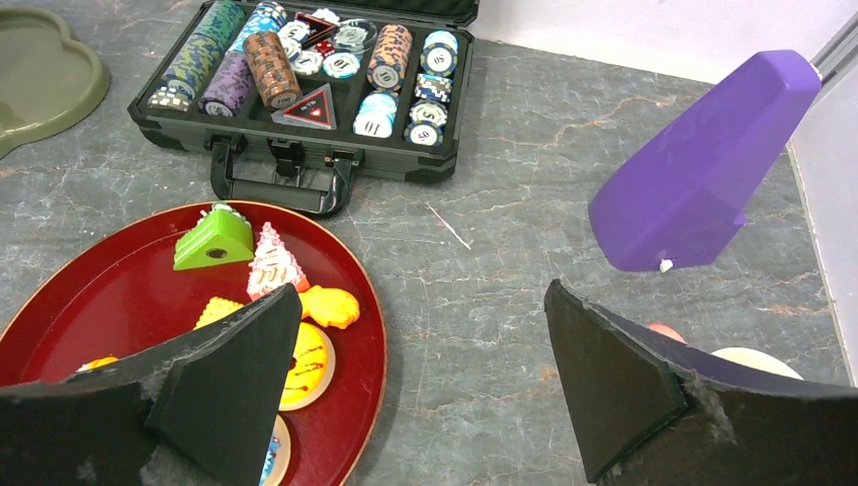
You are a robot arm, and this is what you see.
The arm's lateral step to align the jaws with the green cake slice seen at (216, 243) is 18.2 centimeters left.
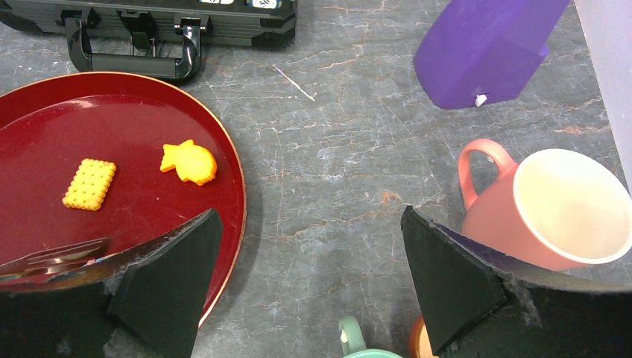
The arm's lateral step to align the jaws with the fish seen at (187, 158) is 11.7 centimeters left.
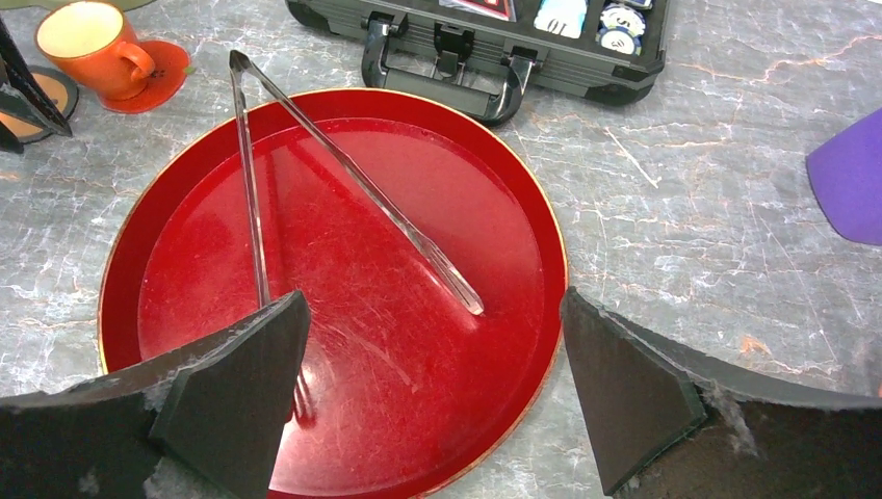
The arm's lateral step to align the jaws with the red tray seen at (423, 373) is 0.8 centimeters left.
